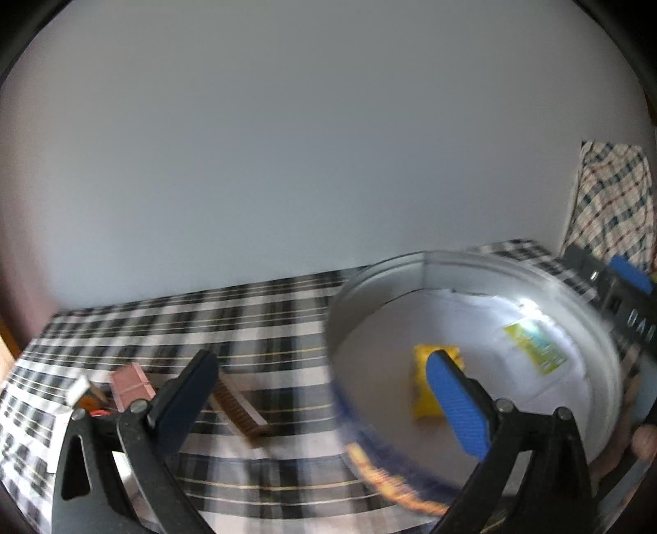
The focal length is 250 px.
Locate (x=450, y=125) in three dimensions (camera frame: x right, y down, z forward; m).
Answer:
(0.201, -0.243, 0.297)

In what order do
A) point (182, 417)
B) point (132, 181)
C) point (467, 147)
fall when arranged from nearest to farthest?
point (182, 417)
point (132, 181)
point (467, 147)

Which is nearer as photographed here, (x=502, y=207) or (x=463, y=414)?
(x=463, y=414)

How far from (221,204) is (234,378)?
0.762ft

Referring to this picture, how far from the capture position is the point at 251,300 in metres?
0.337

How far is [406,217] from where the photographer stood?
0.366 meters

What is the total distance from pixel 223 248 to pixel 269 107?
0.213 meters

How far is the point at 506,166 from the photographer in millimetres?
336

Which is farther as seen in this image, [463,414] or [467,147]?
[467,147]

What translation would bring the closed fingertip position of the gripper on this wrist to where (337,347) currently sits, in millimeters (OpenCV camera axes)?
(16, 27, 97)

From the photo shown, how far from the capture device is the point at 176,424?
0.063 m

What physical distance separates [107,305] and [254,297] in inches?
12.78

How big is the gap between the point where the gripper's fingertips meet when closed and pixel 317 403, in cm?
8.8

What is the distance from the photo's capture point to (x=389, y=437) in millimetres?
151

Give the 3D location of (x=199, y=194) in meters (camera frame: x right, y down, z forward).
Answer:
(-0.171, -0.123, 0.309)

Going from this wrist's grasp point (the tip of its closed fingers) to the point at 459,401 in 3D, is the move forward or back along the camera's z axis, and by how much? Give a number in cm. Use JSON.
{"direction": "back", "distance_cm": 5.8}

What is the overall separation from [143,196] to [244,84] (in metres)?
0.217

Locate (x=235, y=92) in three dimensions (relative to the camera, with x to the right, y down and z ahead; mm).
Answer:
(-112, -250, 248)

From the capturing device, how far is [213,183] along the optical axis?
30.6 centimetres

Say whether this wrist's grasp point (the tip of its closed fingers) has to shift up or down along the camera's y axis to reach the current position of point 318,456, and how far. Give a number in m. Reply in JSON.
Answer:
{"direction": "down", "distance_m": 0.089}

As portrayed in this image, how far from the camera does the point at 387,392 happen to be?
0.187m

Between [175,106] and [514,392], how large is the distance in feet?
1.659

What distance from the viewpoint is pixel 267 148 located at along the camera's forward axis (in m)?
0.295

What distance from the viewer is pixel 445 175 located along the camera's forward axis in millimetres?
338

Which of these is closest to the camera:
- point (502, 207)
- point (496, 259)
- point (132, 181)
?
point (496, 259)

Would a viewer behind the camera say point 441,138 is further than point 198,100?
Yes

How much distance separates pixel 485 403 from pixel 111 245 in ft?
1.615
